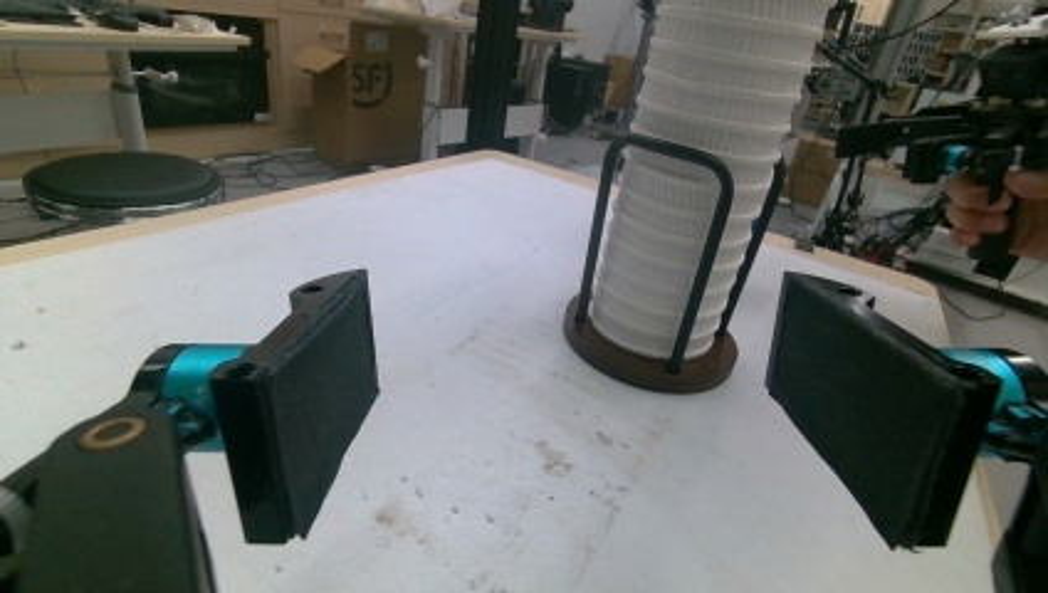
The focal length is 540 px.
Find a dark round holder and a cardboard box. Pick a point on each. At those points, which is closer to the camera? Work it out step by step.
Dark round holder: at (676, 376), depth ≈ 29.2 cm
Cardboard box: at (369, 82), depth ≈ 241.5 cm
Compare the depths: 29.2 < 241.5
Closer: dark round holder
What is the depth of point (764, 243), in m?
0.562
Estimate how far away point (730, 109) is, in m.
0.243
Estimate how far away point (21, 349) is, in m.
0.254
